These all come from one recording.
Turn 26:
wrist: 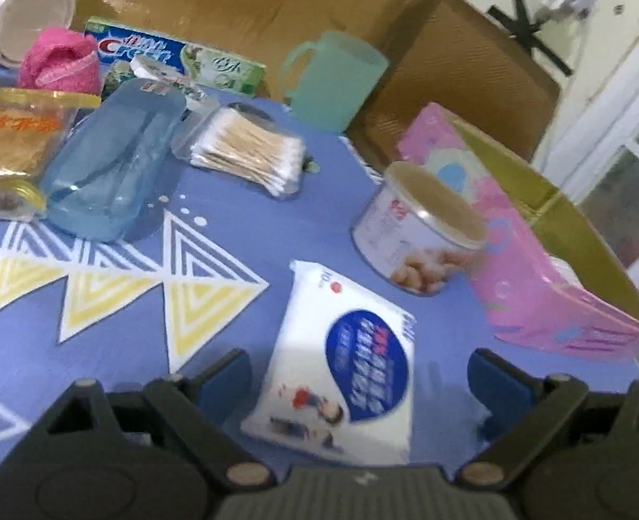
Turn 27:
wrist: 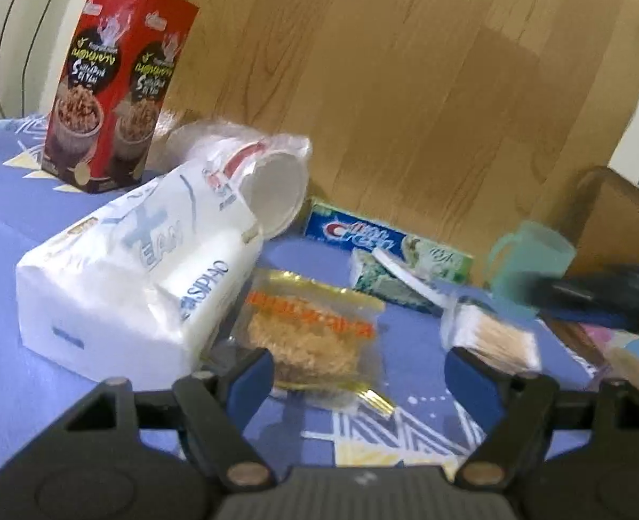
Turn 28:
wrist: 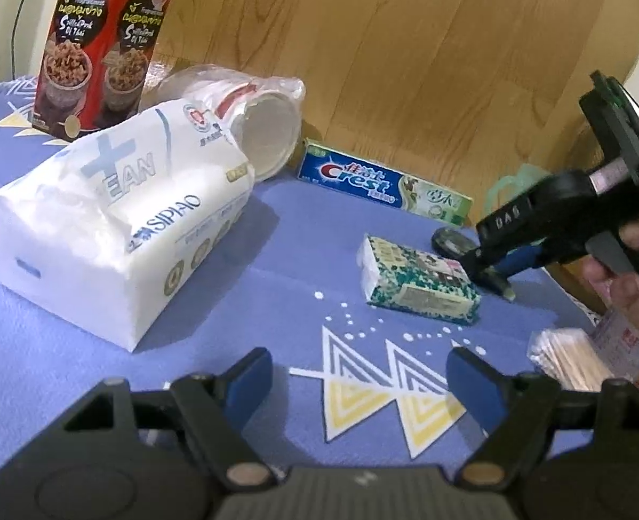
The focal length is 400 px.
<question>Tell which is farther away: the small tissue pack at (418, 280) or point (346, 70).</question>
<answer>point (346, 70)</answer>
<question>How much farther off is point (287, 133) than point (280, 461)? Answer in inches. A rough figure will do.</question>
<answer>roughly 8 inches</answer>
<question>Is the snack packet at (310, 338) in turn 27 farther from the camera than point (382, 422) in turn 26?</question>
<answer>yes</answer>
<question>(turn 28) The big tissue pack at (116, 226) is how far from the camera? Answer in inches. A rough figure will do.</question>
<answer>roughly 5 inches</answer>
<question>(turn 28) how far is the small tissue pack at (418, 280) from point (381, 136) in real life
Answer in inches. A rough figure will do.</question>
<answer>roughly 11 inches</answer>
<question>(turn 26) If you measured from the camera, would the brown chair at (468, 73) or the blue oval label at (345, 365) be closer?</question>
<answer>the blue oval label</answer>
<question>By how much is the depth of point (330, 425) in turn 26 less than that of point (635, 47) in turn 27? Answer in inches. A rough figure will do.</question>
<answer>8 inches</answer>
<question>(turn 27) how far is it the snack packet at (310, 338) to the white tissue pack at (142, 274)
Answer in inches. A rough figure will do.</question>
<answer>roughly 4 inches</answer>
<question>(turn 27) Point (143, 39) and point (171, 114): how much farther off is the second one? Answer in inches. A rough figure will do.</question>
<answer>roughly 7 inches</answer>
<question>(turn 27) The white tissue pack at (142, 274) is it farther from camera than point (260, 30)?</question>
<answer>no</answer>
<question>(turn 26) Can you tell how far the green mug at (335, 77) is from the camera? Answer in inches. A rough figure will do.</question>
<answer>roughly 15 inches</answer>
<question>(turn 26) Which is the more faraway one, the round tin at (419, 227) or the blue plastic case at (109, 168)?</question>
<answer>the round tin</answer>
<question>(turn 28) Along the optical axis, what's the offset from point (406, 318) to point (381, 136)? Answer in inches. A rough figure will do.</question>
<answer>roughly 9 inches</answer>
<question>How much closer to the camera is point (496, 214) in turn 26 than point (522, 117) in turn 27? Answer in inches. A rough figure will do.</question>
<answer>6 inches</answer>
